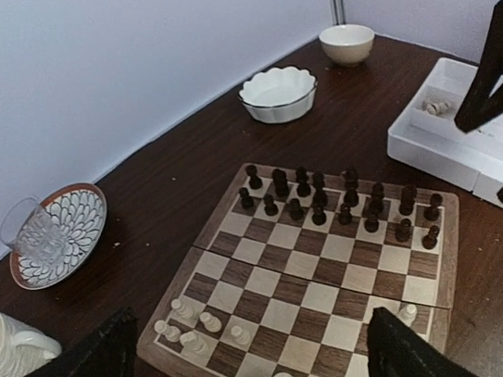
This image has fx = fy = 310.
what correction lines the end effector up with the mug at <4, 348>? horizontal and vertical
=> Slide 280 millimetres to the left and 197 millimetres down.
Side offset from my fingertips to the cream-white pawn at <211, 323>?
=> Approximately 39 millimetres to the left.
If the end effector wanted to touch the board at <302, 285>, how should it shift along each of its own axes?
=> The hand-frame displacement from the fingertips to the board at <302, 285> is 48 millimetres to the right, 140 millimetres down and 152 millimetres forward.
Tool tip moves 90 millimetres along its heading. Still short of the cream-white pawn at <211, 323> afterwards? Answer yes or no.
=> Yes.
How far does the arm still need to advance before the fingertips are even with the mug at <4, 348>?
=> Looks like 62 millimetres.
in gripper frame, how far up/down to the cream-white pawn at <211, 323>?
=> The gripper's vertical error to the cream-white pawn at <211, 323>, expressed in its own frame, is 159 millimetres down.
